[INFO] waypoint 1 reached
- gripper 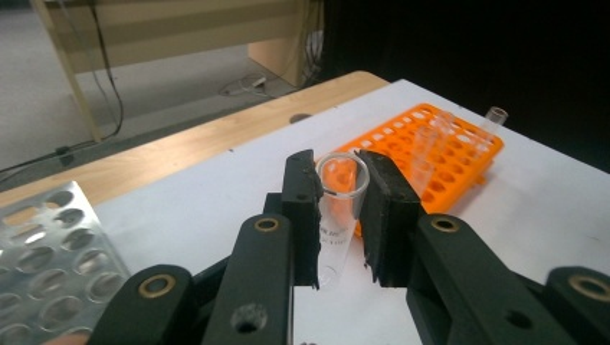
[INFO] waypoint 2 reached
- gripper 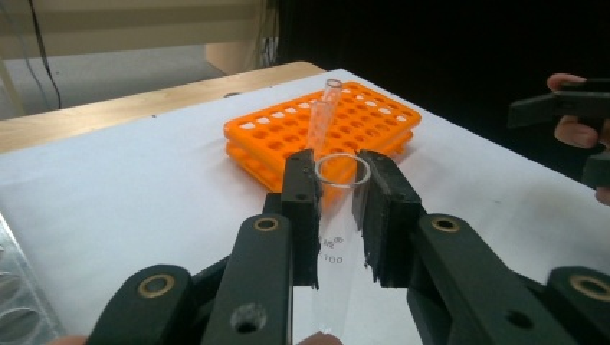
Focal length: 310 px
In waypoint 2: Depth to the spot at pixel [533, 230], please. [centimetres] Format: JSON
{"value_cm": 34.7}

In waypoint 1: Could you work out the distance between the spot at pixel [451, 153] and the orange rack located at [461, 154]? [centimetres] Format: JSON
{"value_cm": 1.1}

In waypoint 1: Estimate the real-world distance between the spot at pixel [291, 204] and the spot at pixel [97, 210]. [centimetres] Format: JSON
{"value_cm": 32.0}

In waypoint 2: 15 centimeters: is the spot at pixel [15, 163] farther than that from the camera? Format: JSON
{"value": true}

